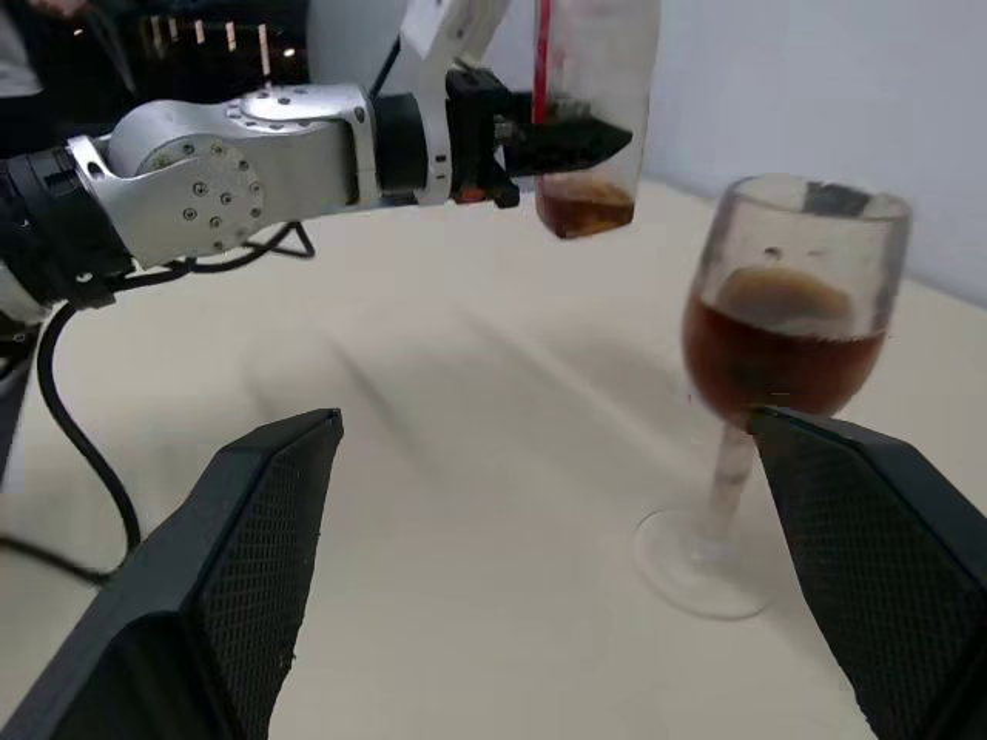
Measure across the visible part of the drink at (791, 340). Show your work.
Physical size ≈ 5.4 cm
Opposite edges: (685, 355), (850, 332)
Size in pixels = √((850 − 685)² + (355 − 332)²) = 167 px
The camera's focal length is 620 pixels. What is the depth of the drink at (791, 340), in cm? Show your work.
Depth = focal length × physical size ÷ size in pixels = 620 × 5.4 ÷ 167 = 20.0 cm
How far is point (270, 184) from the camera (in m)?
0.27
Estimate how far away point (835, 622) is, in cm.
7.9
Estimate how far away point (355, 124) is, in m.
0.27
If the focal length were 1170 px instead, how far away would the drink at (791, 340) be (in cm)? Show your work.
Depth = focal length × physical size ÷ size in pixels = 1170 × 5.4 ÷ 167 = 37.8 cm
